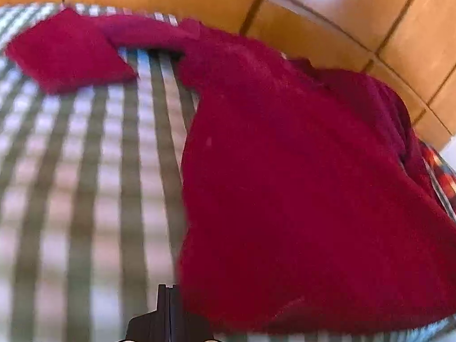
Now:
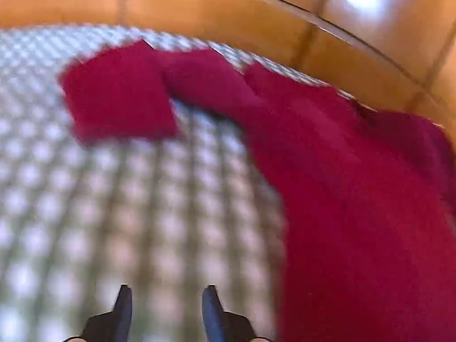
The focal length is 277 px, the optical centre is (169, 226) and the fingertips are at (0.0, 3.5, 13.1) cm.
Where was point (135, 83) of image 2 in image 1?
[78, 39]
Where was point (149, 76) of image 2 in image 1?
[91, 32]
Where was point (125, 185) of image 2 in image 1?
[65, 139]
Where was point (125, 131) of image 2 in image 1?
[71, 83]
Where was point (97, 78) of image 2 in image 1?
[41, 41]
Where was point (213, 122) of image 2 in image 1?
[154, 64]
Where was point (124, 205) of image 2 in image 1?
[64, 154]
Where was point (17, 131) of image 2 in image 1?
out of view
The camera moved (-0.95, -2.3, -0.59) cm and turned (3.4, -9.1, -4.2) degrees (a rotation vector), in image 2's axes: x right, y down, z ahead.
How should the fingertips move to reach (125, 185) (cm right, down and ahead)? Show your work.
In image 1: (65, 139)
Lens distortion: too large to triangulate
Depth by eye ≈ 20.9 cm
Right of the camera = (x − centre x) × depth / focal length = (125 − 169) × 20.9 / 277 = -3.3 cm
Down from the camera = (y − centre y) × depth / focal length = (185 − 226) × 20.9 / 277 = -3.1 cm
From the fingertips = (right, down, depth) − fingertips = (-3.3, -3.1, 20.9) − (0.0, 3.5, 13.1) = (-3.3, -6.6, 7.8) cm
Between the fingers? no
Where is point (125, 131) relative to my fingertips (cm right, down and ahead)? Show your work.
In image 1: (71, 83)
Lens distortion: too large to triangulate
Depth by eye ≈ 23.7 cm
Right of the camera ≈ -4.0 cm
Down from the camera ≈ -8.6 cm
From the fingertips = (right, down, depth) − fingertips = (-4.0, -8.6, 23.7) − (0.0, 3.5, 13.1) = (-4.0, -12.1, 10.6) cm
Between the fingers? no
